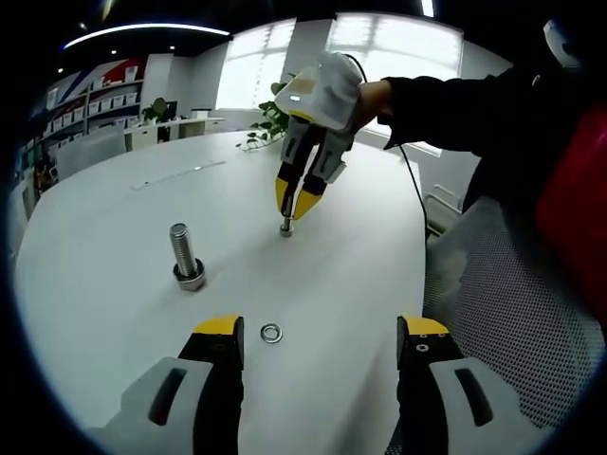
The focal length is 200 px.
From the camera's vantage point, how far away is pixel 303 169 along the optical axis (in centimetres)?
25.4

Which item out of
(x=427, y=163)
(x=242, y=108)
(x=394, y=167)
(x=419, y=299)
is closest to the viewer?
(x=419, y=299)

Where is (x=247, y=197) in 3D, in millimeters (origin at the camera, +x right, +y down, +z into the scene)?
(-130, -66, 368)

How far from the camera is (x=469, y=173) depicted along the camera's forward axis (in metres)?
1.773

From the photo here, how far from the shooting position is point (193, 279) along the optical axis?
0.168 metres

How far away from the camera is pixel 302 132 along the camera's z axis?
22.0 cm

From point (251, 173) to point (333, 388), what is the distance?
48.9 centimetres

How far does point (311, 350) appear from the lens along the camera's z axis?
0.497 ft

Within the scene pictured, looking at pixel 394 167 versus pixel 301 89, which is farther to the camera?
pixel 394 167

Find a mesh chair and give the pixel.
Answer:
(512, 314)

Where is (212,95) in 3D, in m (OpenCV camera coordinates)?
(-2.202, -2.954, 3.185)

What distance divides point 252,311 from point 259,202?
232 mm

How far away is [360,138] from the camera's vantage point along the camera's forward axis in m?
2.261

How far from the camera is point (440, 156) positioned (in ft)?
6.203

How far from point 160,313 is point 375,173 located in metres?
0.790

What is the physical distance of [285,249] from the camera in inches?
10.23

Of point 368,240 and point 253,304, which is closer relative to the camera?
point 253,304

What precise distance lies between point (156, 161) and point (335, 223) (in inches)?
24.69
